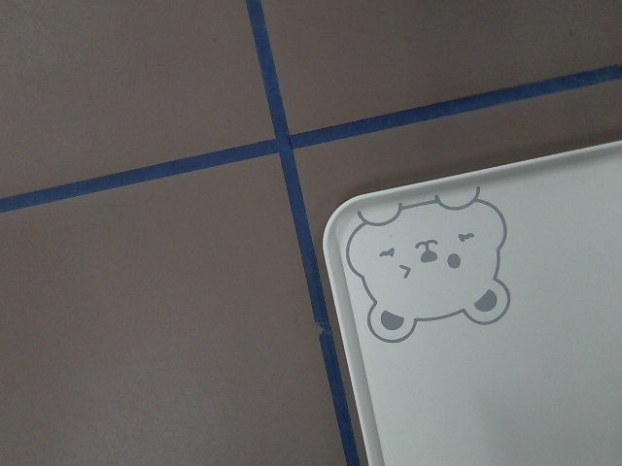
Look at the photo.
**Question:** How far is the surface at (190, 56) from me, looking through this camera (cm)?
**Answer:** It's 30.9 cm away.

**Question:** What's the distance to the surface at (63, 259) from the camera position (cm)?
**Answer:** Its depth is about 32.7 cm.

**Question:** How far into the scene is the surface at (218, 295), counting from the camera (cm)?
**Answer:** 32.7 cm or so.

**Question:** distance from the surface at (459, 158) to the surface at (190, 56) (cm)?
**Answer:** Straight line: 19.7 cm.

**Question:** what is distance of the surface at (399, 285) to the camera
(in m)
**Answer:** Depth: 0.320 m.

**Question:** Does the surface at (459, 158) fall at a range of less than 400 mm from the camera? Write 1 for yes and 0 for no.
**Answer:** 1

